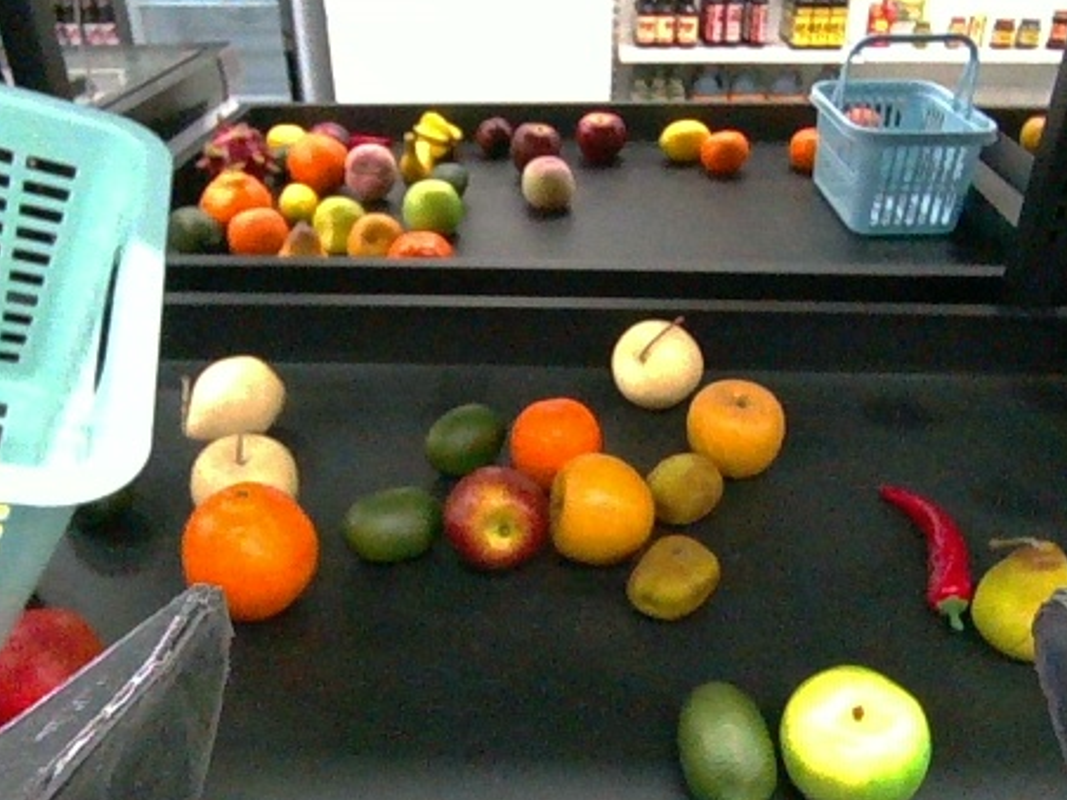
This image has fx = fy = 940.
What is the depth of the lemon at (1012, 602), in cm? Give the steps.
True size ≈ 8.6 cm
Edges: (988, 644), (1050, 540)
Apparent size = √((1050 - 988)² + (644 - 540)²) = 121 px
Depth = focal length × true size / apparent size = 940 × 8.6 / 121 = 66.8 cm
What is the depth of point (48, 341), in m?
0.598
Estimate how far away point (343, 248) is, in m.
1.364
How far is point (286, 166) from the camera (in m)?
1.642
